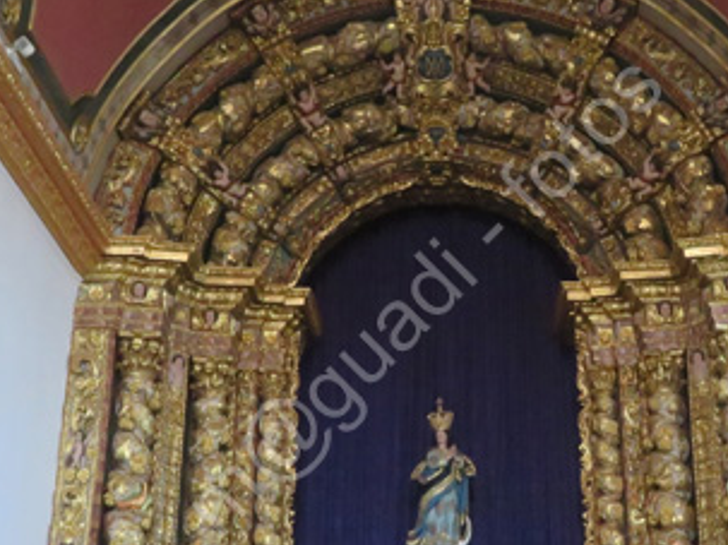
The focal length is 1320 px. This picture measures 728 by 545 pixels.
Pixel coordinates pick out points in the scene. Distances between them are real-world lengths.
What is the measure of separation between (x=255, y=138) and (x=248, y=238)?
2.94ft

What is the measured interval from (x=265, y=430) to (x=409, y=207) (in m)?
2.75

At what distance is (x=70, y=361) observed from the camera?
10.3m

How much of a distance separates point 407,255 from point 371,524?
8.56 feet

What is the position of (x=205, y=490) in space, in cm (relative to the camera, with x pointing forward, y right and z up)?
(1059, -126, -175)

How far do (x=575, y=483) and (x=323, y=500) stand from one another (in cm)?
222

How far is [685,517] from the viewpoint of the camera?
10.3 metres

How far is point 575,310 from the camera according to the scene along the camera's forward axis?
11435mm

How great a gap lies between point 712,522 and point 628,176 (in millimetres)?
3073

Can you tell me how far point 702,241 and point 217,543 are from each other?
14.9 feet

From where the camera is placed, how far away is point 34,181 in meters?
9.45

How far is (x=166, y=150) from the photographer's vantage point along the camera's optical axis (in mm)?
11088

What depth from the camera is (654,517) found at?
34.2ft

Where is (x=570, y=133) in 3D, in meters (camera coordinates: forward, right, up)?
(11.58, 1.81, 1.22)

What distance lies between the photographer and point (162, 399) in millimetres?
10529

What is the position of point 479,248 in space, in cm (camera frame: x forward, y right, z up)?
(1256, 110, 22)

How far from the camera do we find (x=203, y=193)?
11281mm

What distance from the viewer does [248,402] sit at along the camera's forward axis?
11.1 m
